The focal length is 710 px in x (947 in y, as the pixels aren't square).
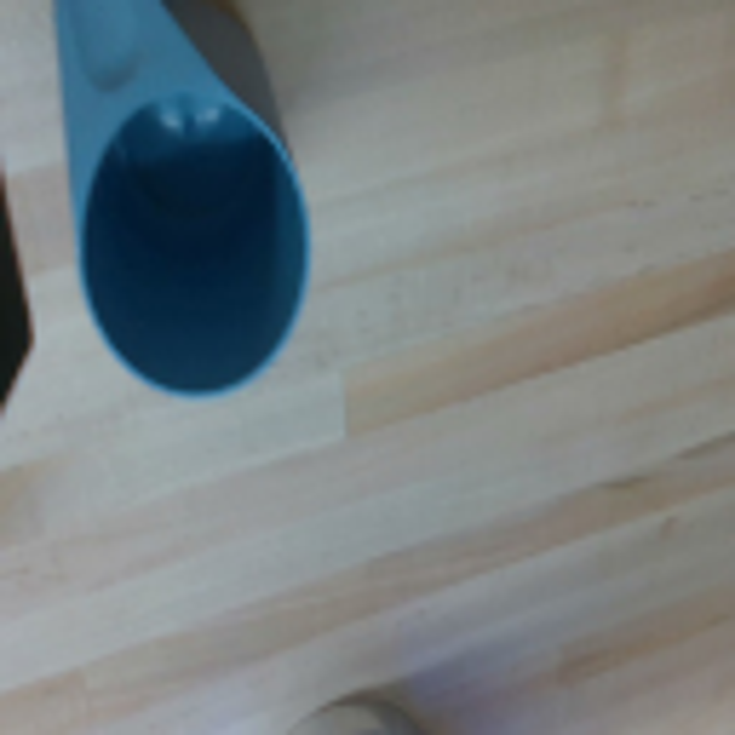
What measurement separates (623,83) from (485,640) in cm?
28.8

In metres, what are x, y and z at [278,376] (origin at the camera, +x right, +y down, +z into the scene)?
(-0.048, 0.004, 0.374)

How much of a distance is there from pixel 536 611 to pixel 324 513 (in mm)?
178

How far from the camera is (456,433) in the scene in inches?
16.58

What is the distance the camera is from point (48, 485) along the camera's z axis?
0.360m

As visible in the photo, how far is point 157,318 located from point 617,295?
0.274 meters

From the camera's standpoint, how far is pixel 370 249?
1.184 feet

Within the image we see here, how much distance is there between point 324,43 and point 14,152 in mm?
136

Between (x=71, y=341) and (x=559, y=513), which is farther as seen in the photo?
(x=559, y=513)

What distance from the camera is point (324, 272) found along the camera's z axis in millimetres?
359

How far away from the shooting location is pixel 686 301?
432 millimetres

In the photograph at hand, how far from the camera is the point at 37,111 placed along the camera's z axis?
29.7 centimetres

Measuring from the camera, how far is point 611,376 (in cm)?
43.8

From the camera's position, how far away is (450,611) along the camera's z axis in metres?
0.476

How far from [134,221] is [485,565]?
0.285 metres

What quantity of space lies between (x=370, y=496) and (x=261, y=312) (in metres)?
0.190

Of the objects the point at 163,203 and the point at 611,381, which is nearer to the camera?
the point at 163,203

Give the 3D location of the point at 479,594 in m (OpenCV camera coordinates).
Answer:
(0.075, 0.115, 0.478)

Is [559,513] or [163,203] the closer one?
[163,203]

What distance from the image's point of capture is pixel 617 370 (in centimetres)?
43.8

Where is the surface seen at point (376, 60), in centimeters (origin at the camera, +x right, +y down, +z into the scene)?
(0.3, -10.5, 32.6)
